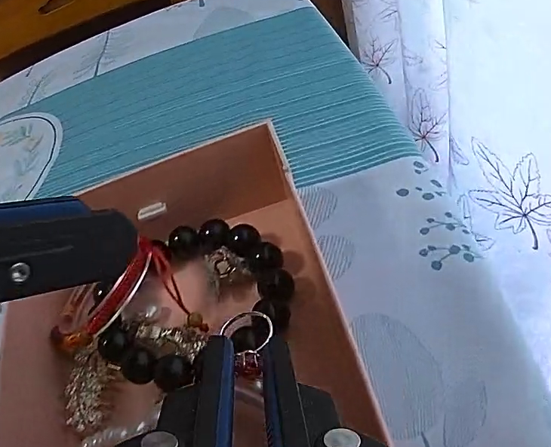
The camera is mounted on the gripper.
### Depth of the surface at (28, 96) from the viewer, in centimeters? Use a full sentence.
The camera sees the surface at (28, 96) at a depth of 43.4 cm.

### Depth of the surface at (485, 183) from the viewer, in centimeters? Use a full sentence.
The camera sees the surface at (485, 183) at a depth of 37.9 cm.

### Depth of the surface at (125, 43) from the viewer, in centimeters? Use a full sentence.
The camera sees the surface at (125, 43) at a depth of 45.1 cm.

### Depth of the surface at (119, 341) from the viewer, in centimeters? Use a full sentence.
The camera sees the surface at (119, 341) at a depth of 17.4 cm.

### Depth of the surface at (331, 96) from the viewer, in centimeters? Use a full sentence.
The camera sees the surface at (331, 96) at a depth of 28.9 cm.

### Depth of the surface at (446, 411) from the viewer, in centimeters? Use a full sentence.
The camera sees the surface at (446, 411) at a depth of 14.9 cm.

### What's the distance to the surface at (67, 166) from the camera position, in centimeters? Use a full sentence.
From the viewpoint of this photo, the surface at (67, 166) is 31.4 cm away.

